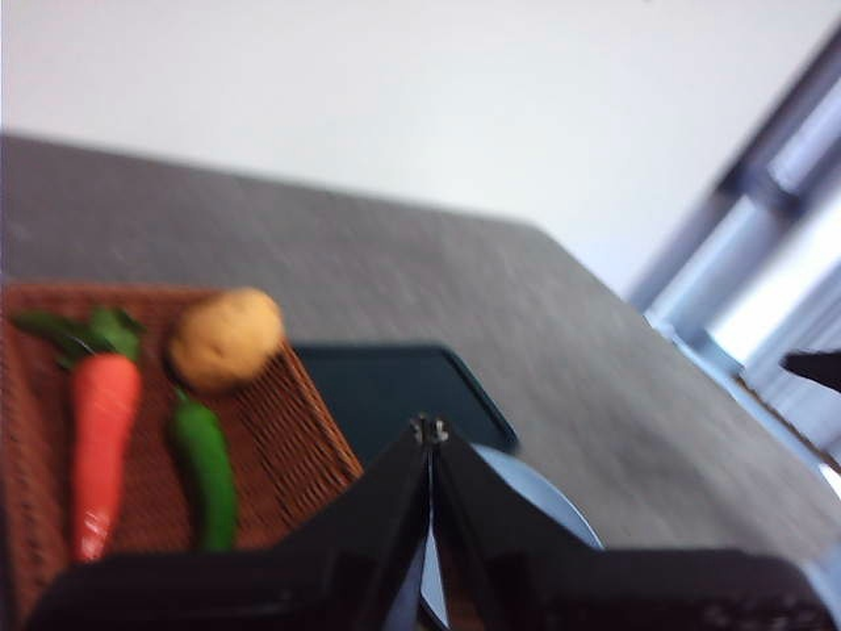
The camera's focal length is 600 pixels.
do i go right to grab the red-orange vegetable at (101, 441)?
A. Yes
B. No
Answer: B
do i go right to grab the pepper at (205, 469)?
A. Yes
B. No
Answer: B
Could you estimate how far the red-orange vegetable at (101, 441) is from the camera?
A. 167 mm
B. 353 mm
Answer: B
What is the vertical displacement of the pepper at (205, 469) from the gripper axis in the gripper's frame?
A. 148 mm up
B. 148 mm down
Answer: B
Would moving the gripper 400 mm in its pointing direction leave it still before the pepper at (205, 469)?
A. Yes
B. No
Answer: B
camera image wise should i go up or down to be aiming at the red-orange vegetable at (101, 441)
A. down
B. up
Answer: A
